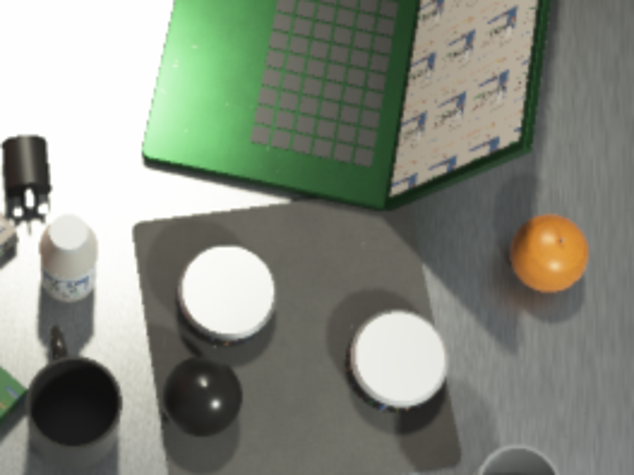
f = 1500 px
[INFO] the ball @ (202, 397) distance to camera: 4.0 feet
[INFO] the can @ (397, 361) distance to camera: 4.2 feet
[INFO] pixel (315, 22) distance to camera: 4.6 feet
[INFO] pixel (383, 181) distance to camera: 4.4 feet
